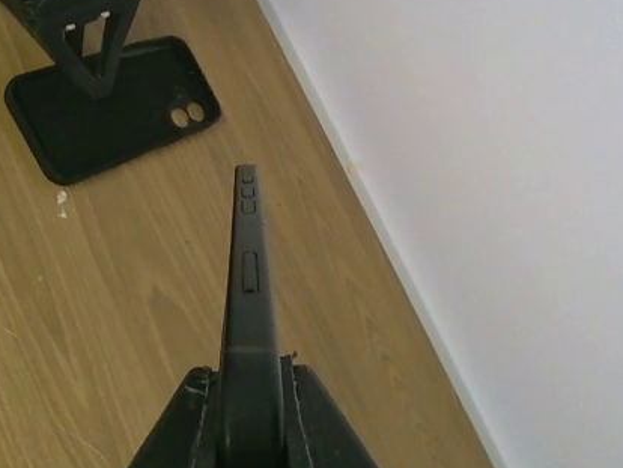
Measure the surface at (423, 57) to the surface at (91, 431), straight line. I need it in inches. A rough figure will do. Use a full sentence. The distance of the surface at (423, 57) from the surface at (91, 431) is about 14 inches.
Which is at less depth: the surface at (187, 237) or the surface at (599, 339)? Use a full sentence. Comparing the surface at (187, 237) with the surface at (599, 339), the nearer to the camera is the surface at (187, 237).
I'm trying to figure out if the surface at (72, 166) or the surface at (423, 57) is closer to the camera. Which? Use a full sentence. Out of the surface at (72, 166) and the surface at (423, 57), closest to the camera is the surface at (72, 166).
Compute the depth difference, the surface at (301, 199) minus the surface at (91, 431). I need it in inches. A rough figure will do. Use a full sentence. Compared with the surface at (91, 431), the surface at (301, 199) is farther from the lens by 7 inches.
